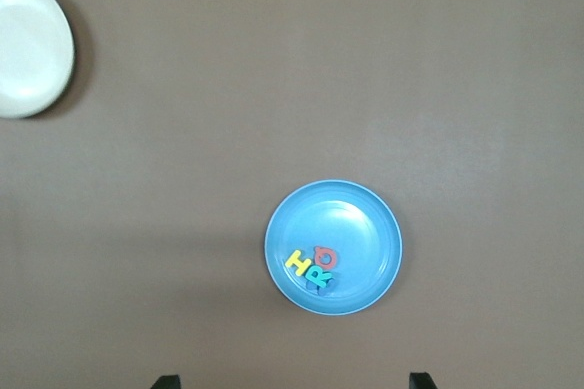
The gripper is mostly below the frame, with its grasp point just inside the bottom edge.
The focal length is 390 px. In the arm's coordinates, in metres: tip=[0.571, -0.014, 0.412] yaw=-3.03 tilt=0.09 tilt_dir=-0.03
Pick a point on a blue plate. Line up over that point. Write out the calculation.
Blue plate: at (334, 239)
Spot straight below the gripper: (336, 249)
Offset right in the image ≈ -0.003 m
Offset up in the image ≈ 0.015 m
Image right, in the arm's axes = (cos(yaw), sin(yaw)) = (cos(-3.03), sin(-3.03)) = (-0.994, -0.111)
Image up, in the arm's axes = (-sin(yaw), cos(yaw)) = (0.111, -0.994)
Move = offset right × image right + offset up × image up = -0.003 × (-0.994, -0.111) + 0.015 × (0.111, -0.994) = (0.005, -0.015) m
Goal = tip + move = (0.571, -0.014) + (0.005, -0.015) = (0.576, -0.029) m
Distance to move = √(0.005² + (-0.015)²) = 0.016 m
Lined up before the move (within 0.02 m)? 0.016 < 0.02, so yes
